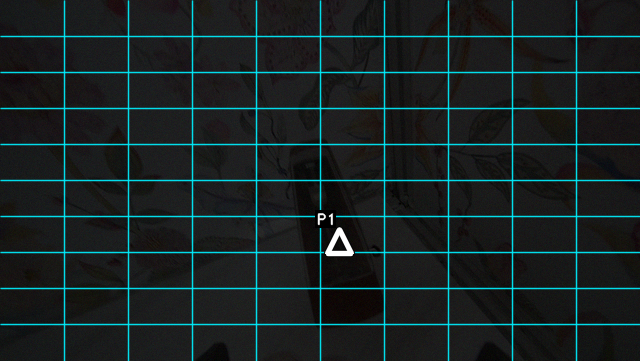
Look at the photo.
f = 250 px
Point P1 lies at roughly 27.0cm from the camera.
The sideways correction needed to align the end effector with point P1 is 0.9cm left.
